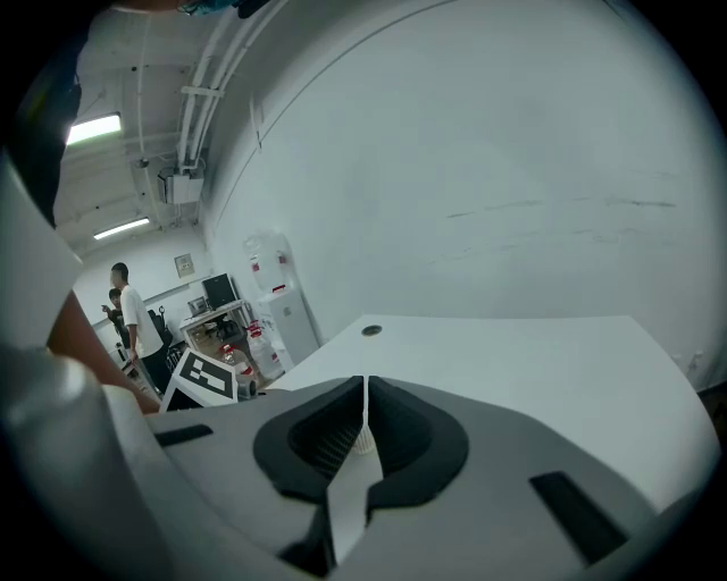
### The spot at pixel (294, 260) is it farther from camera than the spot at pixel (442, 378)?
yes

### Under 72 centimeters from the camera, the spot at pixel (450, 330)?
yes

### Figure out whether the spot at pixel (289, 159) or the spot at pixel (316, 411) is nearer the camera.
spot at pixel (316, 411)

### How far would I have to move to get from the spot at pixel (397, 202) to the spot at pixel (289, 159) in a straight line, in centimeters? Leave out the unit.
84.3

